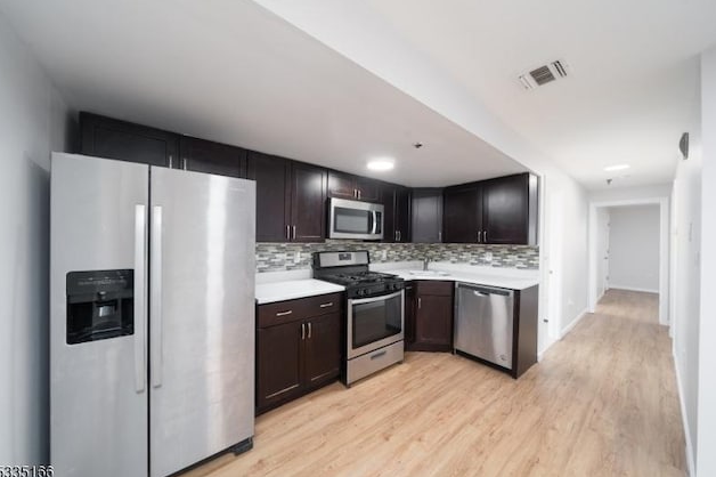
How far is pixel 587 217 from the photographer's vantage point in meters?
5.04

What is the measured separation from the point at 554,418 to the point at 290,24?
300 centimetres

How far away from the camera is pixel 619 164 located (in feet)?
11.2

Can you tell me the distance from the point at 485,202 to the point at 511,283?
1007mm

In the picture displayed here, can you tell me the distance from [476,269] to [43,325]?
12.9ft

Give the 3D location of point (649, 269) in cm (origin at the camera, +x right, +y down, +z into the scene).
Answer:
(739, 80, 691)

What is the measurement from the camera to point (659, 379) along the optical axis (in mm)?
2719

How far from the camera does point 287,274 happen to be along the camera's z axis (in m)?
2.78

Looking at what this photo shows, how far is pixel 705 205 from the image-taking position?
135cm

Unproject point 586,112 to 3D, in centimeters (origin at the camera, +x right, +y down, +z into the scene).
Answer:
(173, -95, 206)

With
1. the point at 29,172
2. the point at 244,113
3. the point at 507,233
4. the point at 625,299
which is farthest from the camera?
the point at 625,299

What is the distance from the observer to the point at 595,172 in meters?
3.79

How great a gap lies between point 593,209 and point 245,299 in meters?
6.16

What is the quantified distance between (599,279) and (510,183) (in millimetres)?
5165

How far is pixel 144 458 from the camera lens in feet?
4.52

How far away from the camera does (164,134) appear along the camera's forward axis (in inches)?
72.4

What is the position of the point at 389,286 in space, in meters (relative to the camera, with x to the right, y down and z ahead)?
(0.32, 0.50, 2.80)

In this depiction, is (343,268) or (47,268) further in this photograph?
(343,268)

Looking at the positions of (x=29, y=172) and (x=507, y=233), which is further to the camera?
(x=507, y=233)

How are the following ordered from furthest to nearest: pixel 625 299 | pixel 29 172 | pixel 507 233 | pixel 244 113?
pixel 625 299 > pixel 507 233 > pixel 244 113 > pixel 29 172

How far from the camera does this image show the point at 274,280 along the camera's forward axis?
2.67 meters

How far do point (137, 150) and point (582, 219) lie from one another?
6.04 metres

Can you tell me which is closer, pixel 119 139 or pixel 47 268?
pixel 47 268
